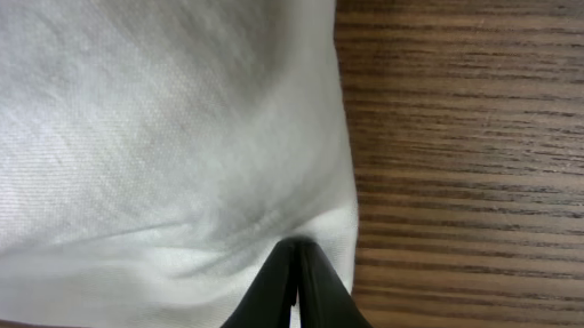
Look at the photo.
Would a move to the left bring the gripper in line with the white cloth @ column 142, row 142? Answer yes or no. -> Yes
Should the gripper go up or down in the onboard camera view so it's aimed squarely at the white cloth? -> up
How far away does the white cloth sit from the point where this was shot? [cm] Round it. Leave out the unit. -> 7
